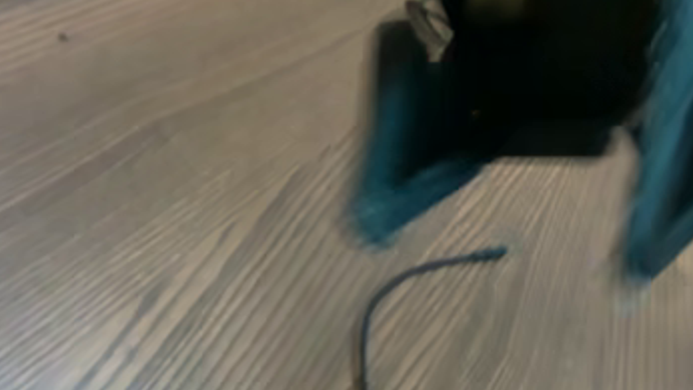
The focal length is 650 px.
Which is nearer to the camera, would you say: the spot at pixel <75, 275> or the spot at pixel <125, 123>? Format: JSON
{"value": "spot at pixel <75, 275>"}
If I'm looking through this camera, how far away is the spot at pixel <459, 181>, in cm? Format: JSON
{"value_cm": 22.1}
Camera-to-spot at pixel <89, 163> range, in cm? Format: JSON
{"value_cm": 46.2}
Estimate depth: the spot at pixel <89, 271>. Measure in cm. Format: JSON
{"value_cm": 40.2}
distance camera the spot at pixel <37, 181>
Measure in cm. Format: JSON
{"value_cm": 43.7}
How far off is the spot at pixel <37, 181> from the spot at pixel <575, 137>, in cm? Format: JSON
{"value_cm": 34.6}
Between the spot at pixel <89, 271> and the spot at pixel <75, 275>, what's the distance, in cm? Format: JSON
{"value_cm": 0.8}
